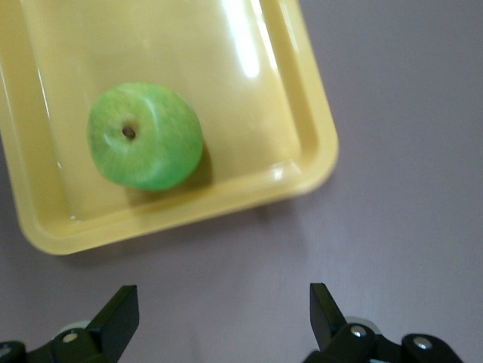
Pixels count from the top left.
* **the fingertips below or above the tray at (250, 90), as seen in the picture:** below
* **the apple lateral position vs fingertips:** left 0.051 meters
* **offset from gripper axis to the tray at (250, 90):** right 0.018 meters / up 0.129 meters
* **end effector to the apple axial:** 0.032 meters
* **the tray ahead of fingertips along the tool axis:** 0.106 meters
